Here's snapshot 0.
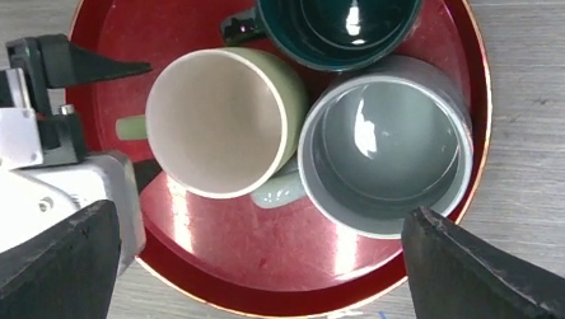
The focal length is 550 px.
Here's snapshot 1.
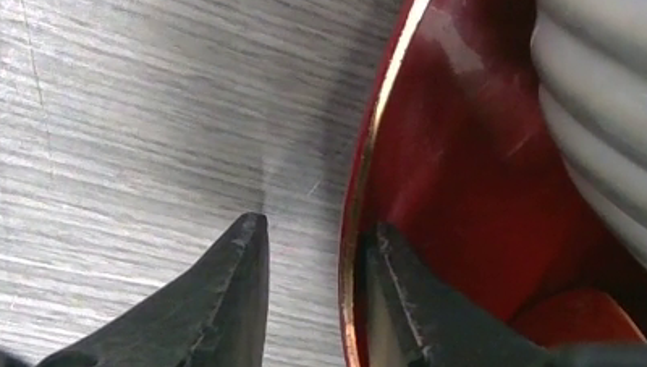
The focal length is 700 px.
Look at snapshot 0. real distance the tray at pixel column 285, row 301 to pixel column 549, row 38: 0.254 meters
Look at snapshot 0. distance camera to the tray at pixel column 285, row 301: 0.414 meters
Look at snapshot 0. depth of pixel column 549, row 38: 0.340 meters
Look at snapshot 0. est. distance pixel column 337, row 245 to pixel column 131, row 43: 0.215 meters
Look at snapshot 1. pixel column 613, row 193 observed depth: 0.094 meters
